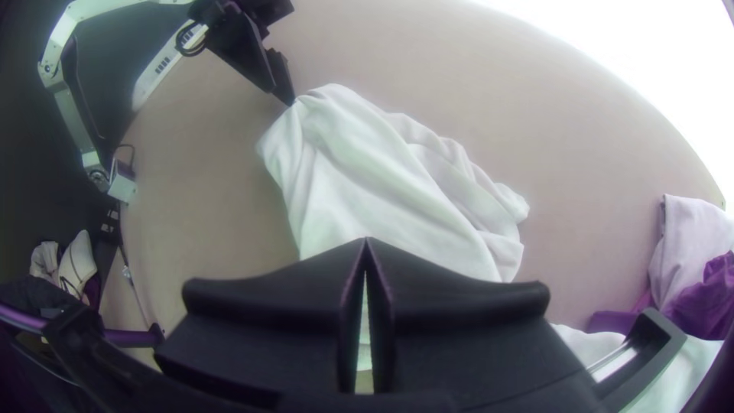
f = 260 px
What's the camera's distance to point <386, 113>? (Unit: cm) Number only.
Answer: 28.1
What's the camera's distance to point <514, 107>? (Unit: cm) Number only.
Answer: 24.6
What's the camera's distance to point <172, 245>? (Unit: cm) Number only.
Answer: 30.6
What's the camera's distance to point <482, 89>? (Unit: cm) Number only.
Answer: 26.4
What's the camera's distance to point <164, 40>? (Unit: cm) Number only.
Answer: 73.9
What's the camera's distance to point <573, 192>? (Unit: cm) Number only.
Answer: 19.7
